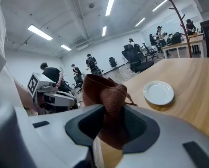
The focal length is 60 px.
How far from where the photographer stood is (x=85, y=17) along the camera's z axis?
7.202 feet

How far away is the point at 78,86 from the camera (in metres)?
4.131

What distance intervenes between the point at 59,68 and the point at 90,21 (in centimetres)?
390.3

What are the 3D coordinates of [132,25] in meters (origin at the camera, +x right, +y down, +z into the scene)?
(2.413, -5.257, 4.099)

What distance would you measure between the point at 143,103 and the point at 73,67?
4.755 meters

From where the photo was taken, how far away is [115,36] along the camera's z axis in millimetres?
4552

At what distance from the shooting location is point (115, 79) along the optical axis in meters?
3.196

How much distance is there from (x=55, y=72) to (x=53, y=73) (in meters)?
0.062

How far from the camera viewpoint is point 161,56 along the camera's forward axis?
9.449ft

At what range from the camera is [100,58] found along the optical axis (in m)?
5.046

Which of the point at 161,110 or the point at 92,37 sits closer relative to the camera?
the point at 161,110

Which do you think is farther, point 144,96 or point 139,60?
point 139,60

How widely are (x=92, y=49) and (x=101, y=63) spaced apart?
140.6cm

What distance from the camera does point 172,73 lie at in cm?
26.1

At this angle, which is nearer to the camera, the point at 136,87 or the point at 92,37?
the point at 136,87

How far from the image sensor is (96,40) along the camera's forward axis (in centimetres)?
456.6

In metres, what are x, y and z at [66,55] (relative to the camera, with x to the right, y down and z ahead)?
(-3.211, -2.251, 4.723)
